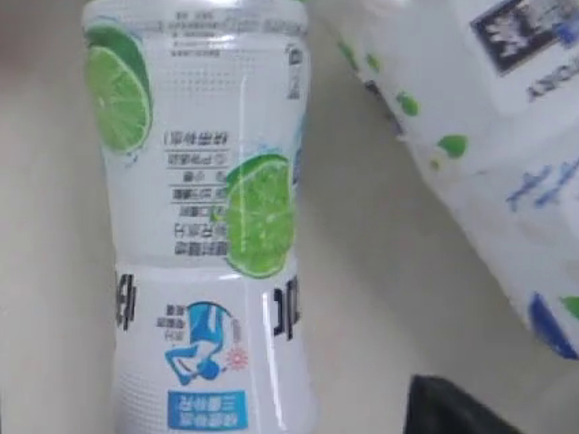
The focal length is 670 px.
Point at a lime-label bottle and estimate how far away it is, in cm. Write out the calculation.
Position in the image: (205, 289)
Edges: (115, 287), (298, 277)
Span in the image = sqrt((298 - 115)^2 + (287 - 277)^2) = 183 px
Actual span: about 5.6 cm
Depth = focal length * actual span / span in the image = 670 * 5.6 / 183 = 20.5 cm
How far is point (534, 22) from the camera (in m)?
0.174
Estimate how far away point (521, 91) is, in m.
0.176
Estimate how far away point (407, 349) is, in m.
0.252
